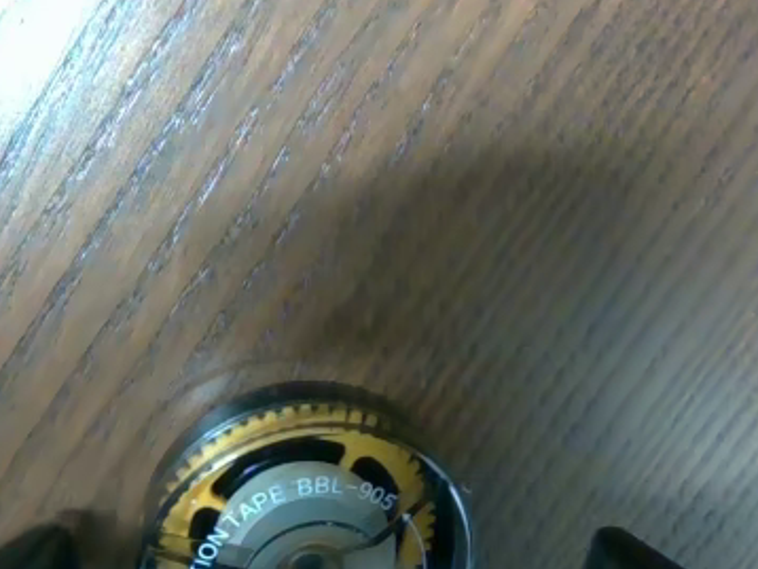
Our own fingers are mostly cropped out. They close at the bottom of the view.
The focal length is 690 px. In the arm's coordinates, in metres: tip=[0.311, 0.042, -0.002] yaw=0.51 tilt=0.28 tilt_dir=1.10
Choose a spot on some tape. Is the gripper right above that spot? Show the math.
Tape: at (301, 542)
Where the gripper would land: (313, 551)
Gap right in the picture ≈ -0.002 m
Gap up in the picture ≈ 0.002 m
Picture right, in the arm's axes = (cos(yaw), sin(yaw)) = (cos(0.51), sin(0.51)) = (0.873, 0.488)
Picture up, in the arm's axes = (-sin(yaw), cos(yaw)) = (-0.488, 0.873)
Move = gap right · picture right + gap up · picture up = -0.002 · (0.873, 0.488) + 0.002 · (-0.488, 0.873) = (-0.003, 0.001) m
Goal = tip + move = (0.311, 0.042) + (-0.003, 0.001) = (0.308, 0.043) m
Length of the move = √((-0.003)² + 0.001²) = 0.003 m
Lined up (within 0.02 m)? 0.003 < 0.02, so yes
